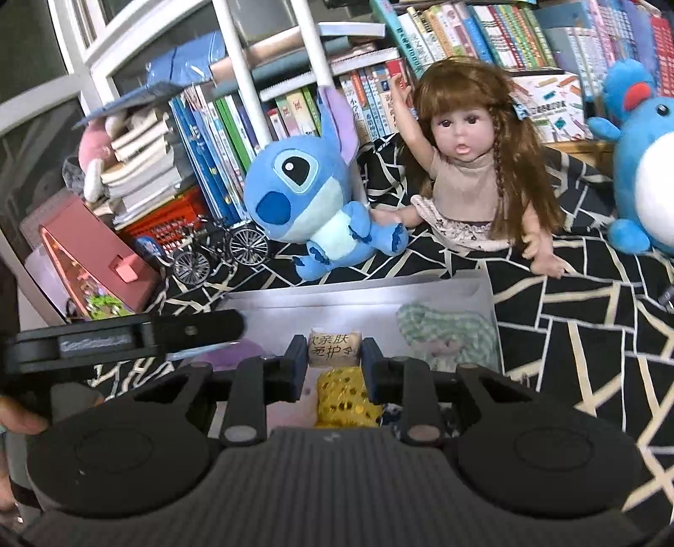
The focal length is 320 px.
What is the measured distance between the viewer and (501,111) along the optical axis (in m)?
0.25

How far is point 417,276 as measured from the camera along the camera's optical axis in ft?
1.00

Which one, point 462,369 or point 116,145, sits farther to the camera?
point 116,145

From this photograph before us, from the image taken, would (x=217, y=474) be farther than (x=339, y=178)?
No

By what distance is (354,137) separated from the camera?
35.6 cm

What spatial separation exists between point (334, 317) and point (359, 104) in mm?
296

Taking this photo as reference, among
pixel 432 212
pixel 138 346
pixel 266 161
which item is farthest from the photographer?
pixel 432 212

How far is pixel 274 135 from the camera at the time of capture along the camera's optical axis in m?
0.43

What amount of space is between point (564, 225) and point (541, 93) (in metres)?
0.18

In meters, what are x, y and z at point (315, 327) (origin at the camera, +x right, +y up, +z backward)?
(-0.019, -0.062, -0.333)

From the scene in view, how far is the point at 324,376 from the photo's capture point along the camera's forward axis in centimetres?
24.7

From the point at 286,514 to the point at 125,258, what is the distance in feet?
2.01

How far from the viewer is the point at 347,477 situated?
4.8 cm

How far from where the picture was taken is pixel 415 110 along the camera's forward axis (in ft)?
0.99

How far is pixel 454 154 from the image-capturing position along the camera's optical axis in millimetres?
294

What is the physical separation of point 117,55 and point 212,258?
64.1cm

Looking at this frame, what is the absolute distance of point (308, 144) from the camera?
344 mm

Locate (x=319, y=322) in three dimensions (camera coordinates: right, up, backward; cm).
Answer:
(-1.4, -5.7, -33.6)

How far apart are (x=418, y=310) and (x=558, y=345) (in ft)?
0.46

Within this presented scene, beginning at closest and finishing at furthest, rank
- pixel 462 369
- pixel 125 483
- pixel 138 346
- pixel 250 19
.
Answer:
pixel 125 483
pixel 462 369
pixel 138 346
pixel 250 19

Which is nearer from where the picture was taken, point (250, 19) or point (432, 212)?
point (432, 212)

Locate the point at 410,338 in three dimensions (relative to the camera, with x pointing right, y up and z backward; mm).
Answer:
(60, -53, -233)

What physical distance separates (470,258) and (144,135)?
1.814 ft
